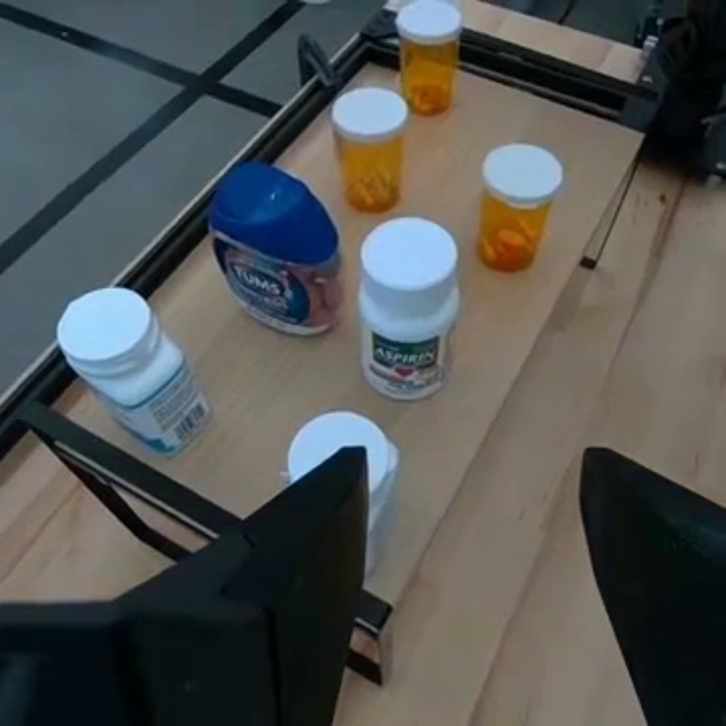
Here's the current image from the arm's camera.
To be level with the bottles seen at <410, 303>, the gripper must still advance 18.5 centimeters.
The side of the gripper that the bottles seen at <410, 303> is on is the left.
